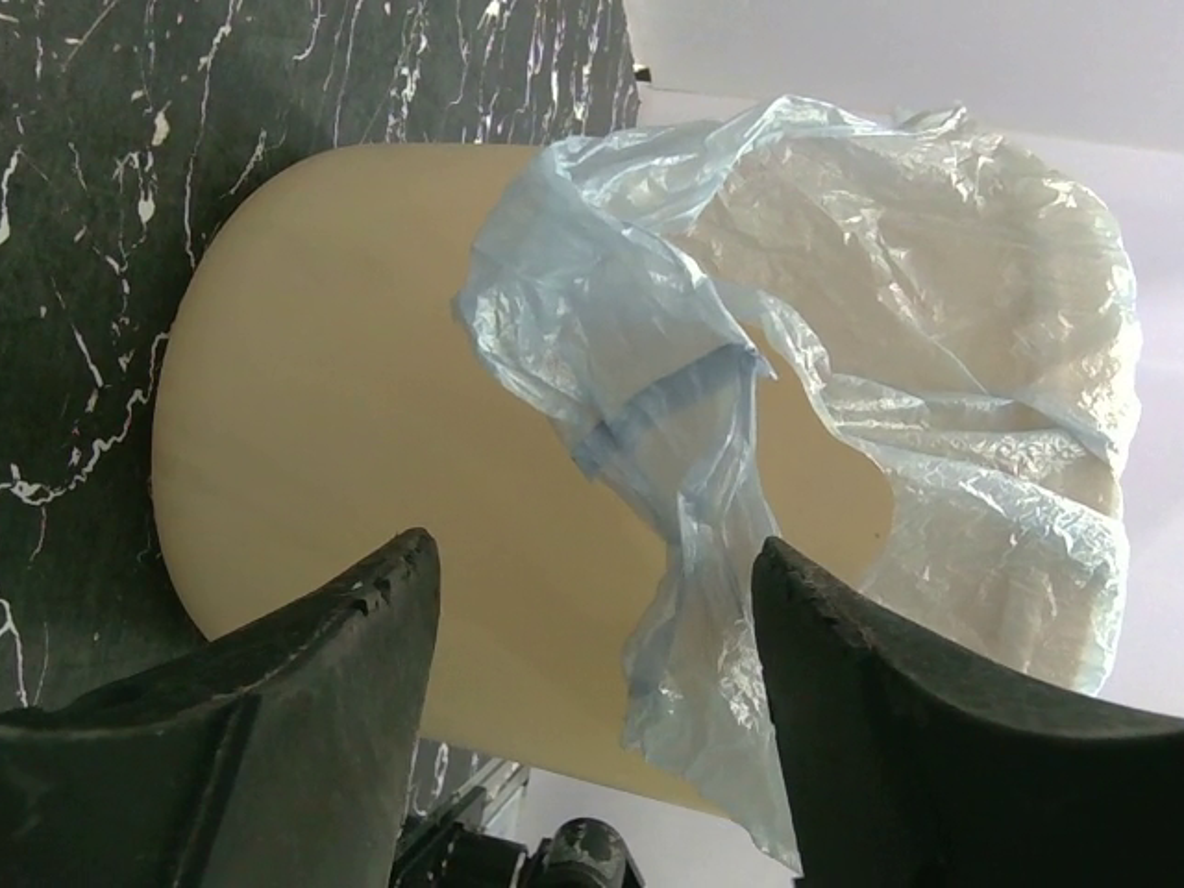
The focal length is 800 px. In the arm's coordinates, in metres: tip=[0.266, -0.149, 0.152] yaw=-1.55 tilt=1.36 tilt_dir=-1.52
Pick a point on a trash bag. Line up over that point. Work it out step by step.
Trash bag: pixel (883, 241)
Spot straight below the gripper: (592, 546)
Offset right in the picture ≈ 0.091 m
Offset up in the picture ≈ 0.014 m
Picture right, in the arm's axes = (cos(yaw), sin(yaw)) = (cos(-1.55), sin(-1.55)) = (0.021, -1.000)
Picture up, in the arm's axes = (-sin(yaw), cos(yaw)) = (1.000, 0.021)
Move = offset right * picture right + offset up * picture up = 0.091 * (0.021, -1.000) + 0.014 * (1.000, 0.021) = (0.016, -0.091) m
Target = tip + move = (0.266, -0.149) + (0.016, -0.091) = (0.282, -0.240) m
Length of the move = sqrt(0.016^2 + (-0.091)^2) = 0.092 m
Lined up to begin with (within 0.02 m)? 0.092 >= 0.02, so no
